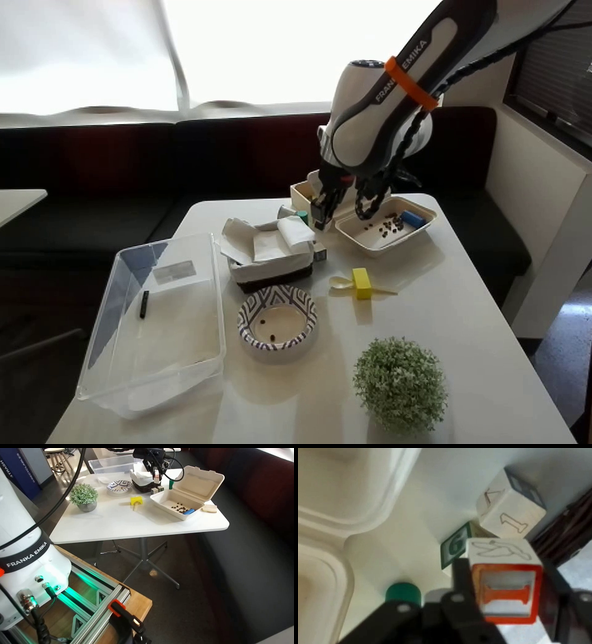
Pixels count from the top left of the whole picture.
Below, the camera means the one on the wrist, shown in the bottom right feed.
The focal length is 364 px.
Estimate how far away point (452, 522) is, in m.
0.253
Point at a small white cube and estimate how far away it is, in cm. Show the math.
Pixel: (508, 593)
Edges: (505, 539), (505, 624)
Size in the image = 624 - 539 = 85 px
Real size ~ 4.0 cm
Distance from the camera = focal length * real size / size in the image = 364 * 4.0 / 85 = 17.1 cm
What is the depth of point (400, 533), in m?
0.258
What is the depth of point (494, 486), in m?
0.230
